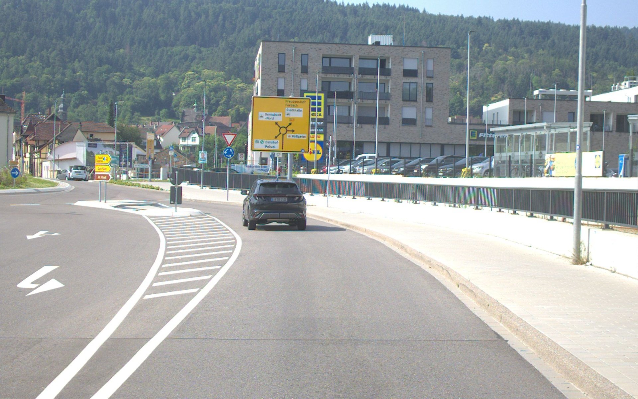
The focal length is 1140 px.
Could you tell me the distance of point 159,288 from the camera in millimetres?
15927

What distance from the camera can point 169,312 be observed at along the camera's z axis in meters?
13.0

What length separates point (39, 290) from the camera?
15394mm

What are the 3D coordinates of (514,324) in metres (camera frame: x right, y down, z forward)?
(2.06, 1.33, 11.86)

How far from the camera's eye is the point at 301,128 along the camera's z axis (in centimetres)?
5980

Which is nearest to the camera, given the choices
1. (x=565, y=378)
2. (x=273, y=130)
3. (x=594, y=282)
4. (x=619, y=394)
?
(x=619, y=394)

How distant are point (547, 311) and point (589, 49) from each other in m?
8.59

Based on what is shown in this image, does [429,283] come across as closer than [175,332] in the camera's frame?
No

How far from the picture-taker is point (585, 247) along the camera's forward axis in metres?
20.1

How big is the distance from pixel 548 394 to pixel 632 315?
4.30m

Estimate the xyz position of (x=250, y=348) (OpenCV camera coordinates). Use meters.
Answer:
(-0.61, 1.40, 10.52)

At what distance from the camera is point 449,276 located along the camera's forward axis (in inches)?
727

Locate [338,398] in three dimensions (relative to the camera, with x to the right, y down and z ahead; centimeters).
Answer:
(15, 142, 803)

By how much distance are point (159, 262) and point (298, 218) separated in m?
15.0

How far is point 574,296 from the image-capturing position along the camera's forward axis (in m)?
14.4

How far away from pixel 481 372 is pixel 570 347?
1105 millimetres

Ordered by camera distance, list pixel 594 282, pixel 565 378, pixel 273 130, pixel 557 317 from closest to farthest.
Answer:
pixel 565 378, pixel 557 317, pixel 594 282, pixel 273 130

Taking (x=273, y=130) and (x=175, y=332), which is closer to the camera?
(x=175, y=332)

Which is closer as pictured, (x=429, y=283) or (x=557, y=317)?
(x=557, y=317)

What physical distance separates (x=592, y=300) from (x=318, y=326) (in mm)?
3812

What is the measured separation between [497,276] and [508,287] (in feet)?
5.83

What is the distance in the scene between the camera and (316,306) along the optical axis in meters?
13.9

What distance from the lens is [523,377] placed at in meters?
9.11
